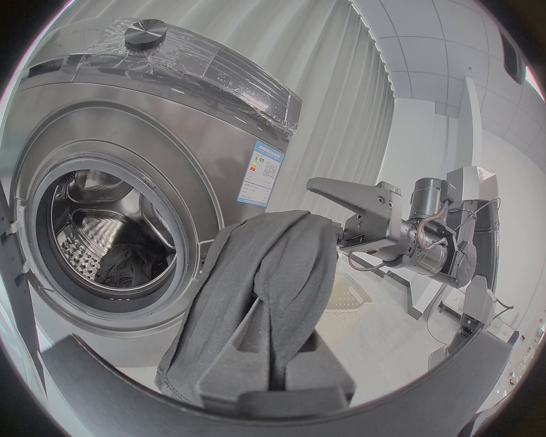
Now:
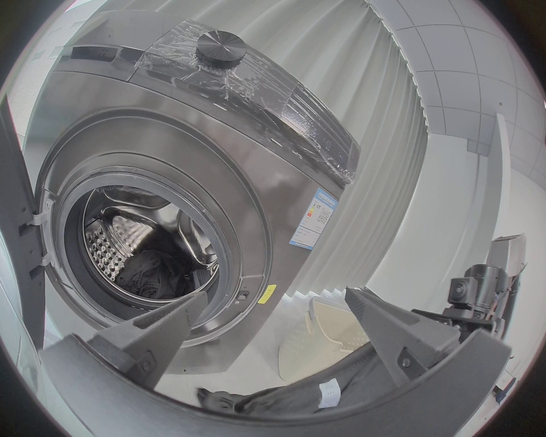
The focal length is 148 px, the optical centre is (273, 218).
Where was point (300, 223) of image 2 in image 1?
[245, 179]
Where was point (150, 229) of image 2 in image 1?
[119, 224]
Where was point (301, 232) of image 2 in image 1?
[248, 188]
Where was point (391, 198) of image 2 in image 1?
[360, 162]
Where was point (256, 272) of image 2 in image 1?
[211, 235]
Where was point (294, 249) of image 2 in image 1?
[244, 207]
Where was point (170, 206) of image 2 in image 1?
[130, 194]
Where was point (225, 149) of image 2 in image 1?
[154, 117]
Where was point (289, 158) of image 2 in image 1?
[219, 115]
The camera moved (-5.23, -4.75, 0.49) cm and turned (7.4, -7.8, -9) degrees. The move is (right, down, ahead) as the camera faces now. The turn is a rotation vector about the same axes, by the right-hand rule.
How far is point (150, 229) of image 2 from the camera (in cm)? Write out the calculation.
Match in image 1: (119, 224)
Lens distortion: too large to triangulate
Estimated depth ≈ 39.9 cm
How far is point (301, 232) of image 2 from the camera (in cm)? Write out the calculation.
Match in image 1: (248, 188)
Lens distortion: small
Corrected for the turn = (248, 188) rotated by (-7.4, 7.8, 9) degrees = (272, 206)
Shift in x = 272 - 301 = -29 px
Pixels from centre = 272 - 273 = -1 px
Depth = (focal length × move right - pixels from centre × move ahead) / shift = (148 × (-5.23) - (-1) × 0.49) / (-29) = (-774.04 - (-0.49)) / (-29) = -773.55 / (-29) = 26.7 cm
